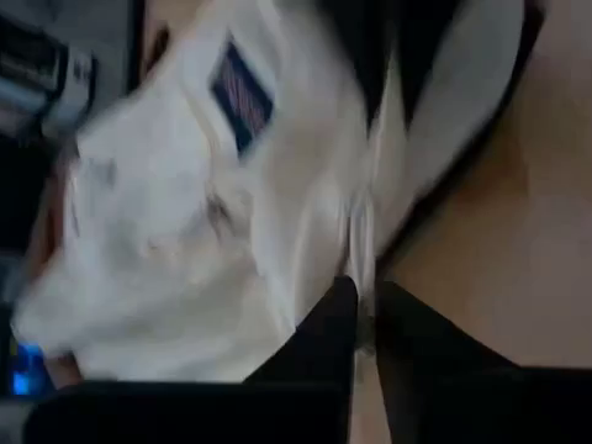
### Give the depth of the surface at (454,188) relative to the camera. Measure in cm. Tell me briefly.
The surface at (454,188) sits 26.1 centimetres from the camera.

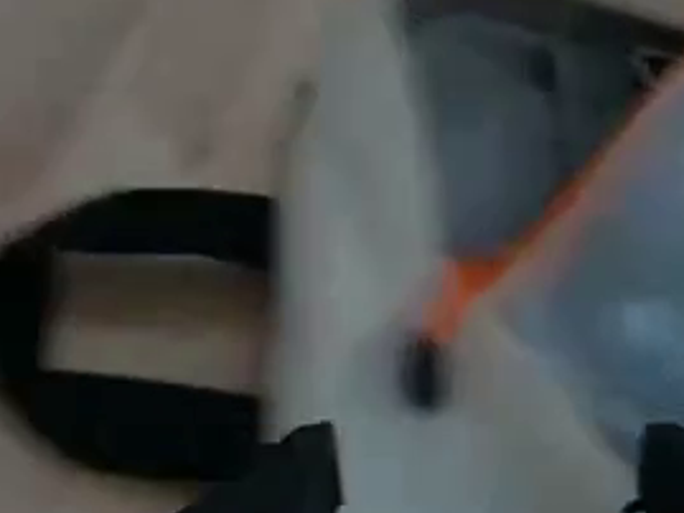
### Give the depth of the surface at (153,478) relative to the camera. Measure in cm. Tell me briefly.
The surface at (153,478) sits 21.8 centimetres from the camera.

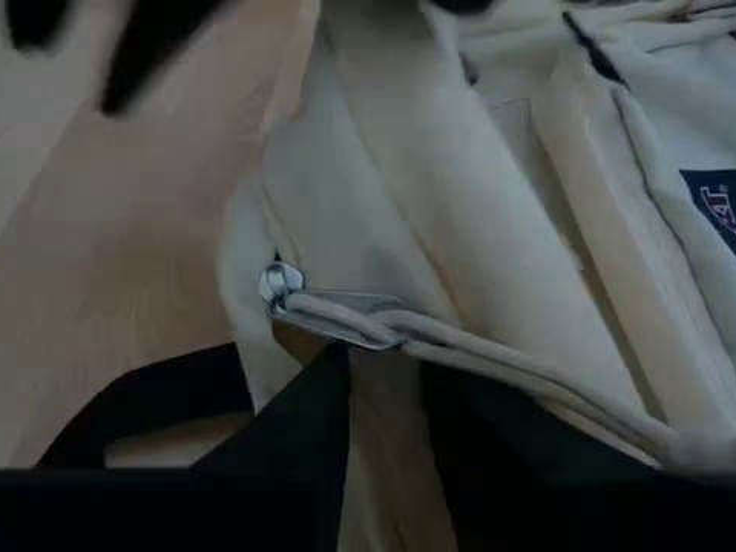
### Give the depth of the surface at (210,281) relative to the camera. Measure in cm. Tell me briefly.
The surface at (210,281) sits 21.4 centimetres from the camera.

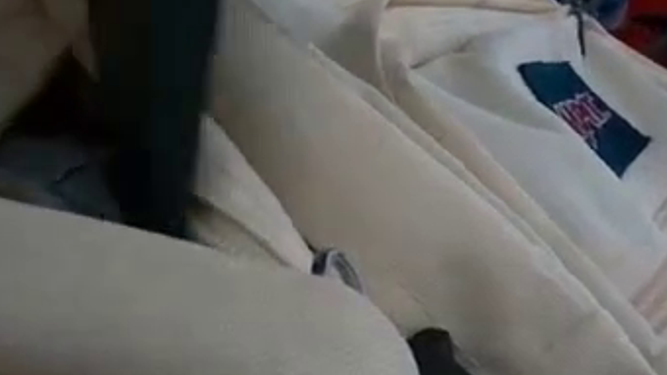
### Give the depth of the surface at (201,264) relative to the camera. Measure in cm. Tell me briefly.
The surface at (201,264) sits 6.7 centimetres from the camera.

